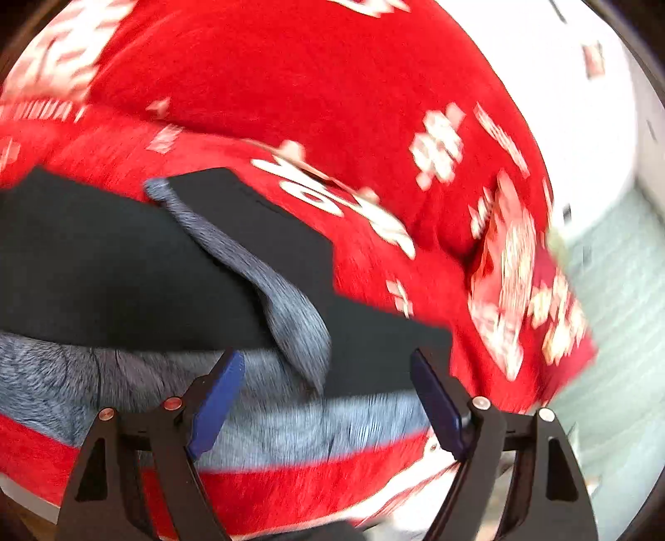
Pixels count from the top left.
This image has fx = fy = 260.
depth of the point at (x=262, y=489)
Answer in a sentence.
The estimated depth of the point at (x=262, y=489) from the camera is 5.5 in.
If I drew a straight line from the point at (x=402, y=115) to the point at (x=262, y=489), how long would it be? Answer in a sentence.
The distance from the point at (x=402, y=115) to the point at (x=262, y=489) is 22.0 in.
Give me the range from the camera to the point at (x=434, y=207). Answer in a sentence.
From the lens, the point at (x=434, y=207) is about 21.7 in away.
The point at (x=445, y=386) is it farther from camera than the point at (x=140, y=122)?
No
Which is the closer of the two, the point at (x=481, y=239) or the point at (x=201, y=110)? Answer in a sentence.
Of the point at (x=481, y=239) and the point at (x=201, y=110), the shallower in depth is the point at (x=201, y=110).
